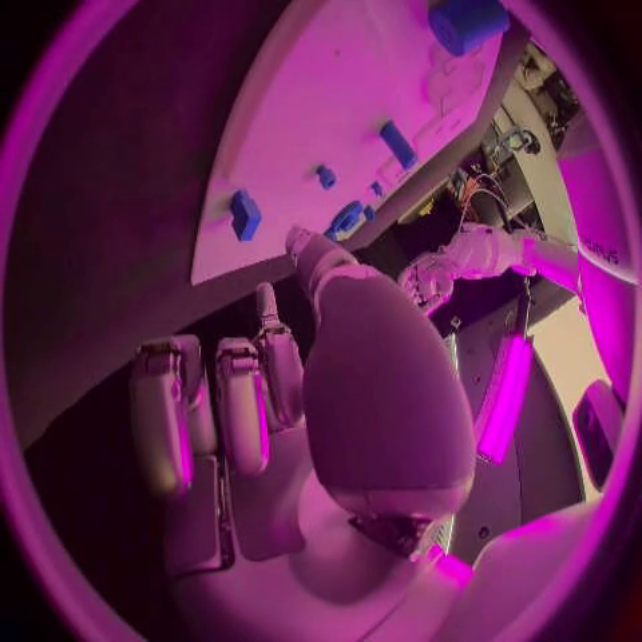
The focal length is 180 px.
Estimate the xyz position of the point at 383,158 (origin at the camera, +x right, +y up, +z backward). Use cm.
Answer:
(8.6, 16.6, -18.8)

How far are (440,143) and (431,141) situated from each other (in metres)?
0.061

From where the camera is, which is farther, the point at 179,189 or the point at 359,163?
the point at 359,163

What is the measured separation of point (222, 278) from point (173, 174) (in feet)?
0.502

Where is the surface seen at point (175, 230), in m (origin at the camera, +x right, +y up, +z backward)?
(-0.105, 0.054, -0.106)

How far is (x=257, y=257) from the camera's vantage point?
0.230 meters

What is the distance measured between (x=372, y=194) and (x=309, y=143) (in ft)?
0.765

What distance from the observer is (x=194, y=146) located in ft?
0.227

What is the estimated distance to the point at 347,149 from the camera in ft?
0.425

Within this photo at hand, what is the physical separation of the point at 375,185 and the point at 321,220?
0.329ft

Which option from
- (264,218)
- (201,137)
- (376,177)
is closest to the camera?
(201,137)

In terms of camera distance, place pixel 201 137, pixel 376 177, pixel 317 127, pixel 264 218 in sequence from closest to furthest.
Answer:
pixel 201 137 < pixel 317 127 < pixel 264 218 < pixel 376 177

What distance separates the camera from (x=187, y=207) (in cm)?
10.0

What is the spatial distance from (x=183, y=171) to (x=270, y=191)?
0.070 m

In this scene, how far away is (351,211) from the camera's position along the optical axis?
0.269m

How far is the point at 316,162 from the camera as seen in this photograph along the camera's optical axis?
0.126 m

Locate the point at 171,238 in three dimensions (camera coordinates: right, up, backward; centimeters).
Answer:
(-11.1, 5.0, -10.9)

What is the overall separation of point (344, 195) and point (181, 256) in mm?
209

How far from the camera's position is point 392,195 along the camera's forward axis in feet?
1.192

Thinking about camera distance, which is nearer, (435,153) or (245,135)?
(245,135)

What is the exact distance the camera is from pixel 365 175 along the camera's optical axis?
0.209 meters

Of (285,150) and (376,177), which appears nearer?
(285,150)

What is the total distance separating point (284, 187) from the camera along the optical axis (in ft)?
0.447
